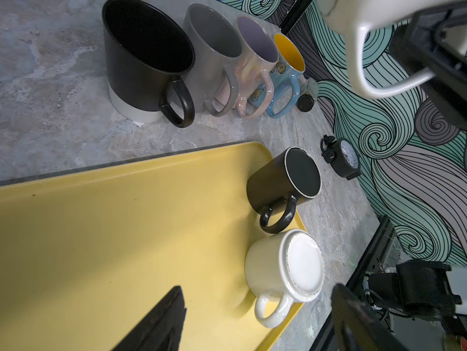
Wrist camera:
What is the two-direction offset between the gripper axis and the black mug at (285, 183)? Go 0.042 m right and 0.038 m down.
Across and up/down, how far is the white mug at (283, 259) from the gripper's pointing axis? It's 0.033 m right and 0.096 m down in the gripper's frame.
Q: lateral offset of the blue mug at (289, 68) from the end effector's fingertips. 0.063 m right, roughly.
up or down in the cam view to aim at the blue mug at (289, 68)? Up, in the image.
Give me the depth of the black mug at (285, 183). About 0.272 m from the camera.
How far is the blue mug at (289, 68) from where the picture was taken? About 0.355 m.
